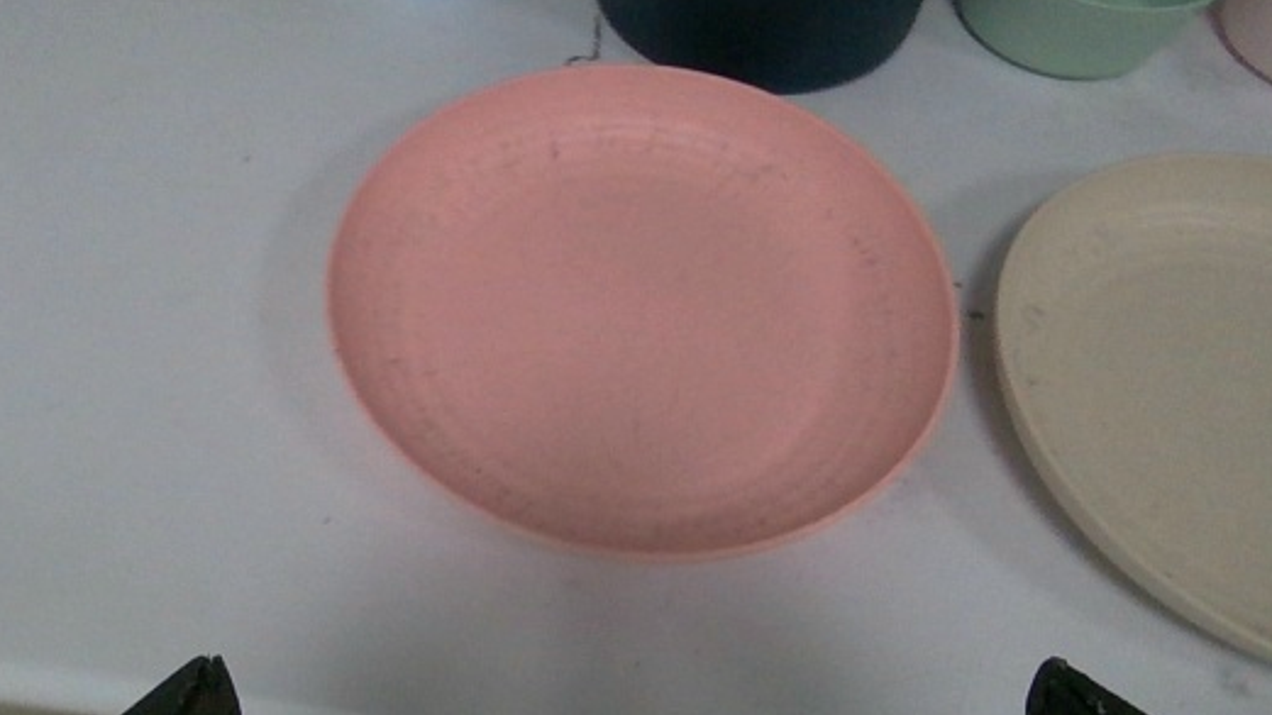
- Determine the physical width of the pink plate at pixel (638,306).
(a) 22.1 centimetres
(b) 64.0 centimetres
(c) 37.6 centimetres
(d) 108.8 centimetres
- (a) 22.1 centimetres
